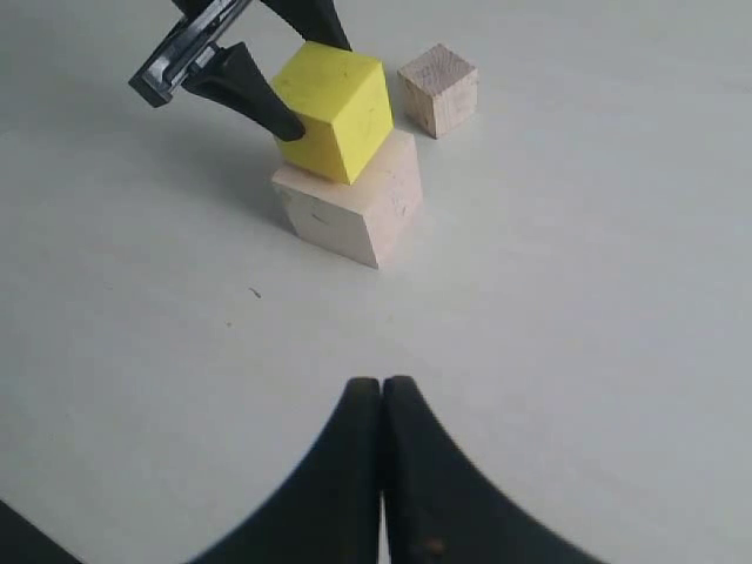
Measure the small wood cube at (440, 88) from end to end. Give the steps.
Actual size ≈ 7.3 cm
Endpoints: (407, 111), (473, 67)
Size in pixels = √((473 - 407)² + (111 - 67)²) = 79 px
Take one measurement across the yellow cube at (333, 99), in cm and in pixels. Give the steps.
Actual size ≈ 8.6 cm
Endpoints: (305, 169), (353, 52)
Size in pixels = √((353 - 305)² + (169 - 52)²) = 126 px
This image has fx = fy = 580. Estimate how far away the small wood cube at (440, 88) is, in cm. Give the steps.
Distance from the camera = focal length × actual size / size in pixels = 580 × 7.3 / 79 = 53.6 cm
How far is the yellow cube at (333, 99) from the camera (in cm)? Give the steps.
Distance from the camera = focal length × actual size / size in pixels = 580 × 8.6 / 126 = 39.6 cm
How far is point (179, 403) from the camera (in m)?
0.433
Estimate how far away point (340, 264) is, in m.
0.472
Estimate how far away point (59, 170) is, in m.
0.586
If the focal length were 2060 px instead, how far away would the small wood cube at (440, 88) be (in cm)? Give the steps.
Distance from the camera = focal length × actual size / size in pixels = 2060 × 7.3 / 79 = 190.4 cm
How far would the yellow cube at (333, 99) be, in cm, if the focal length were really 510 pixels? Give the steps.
Distance from the camera = focal length × actual size / size in pixels = 510 × 8.6 / 126 = 34.8 cm
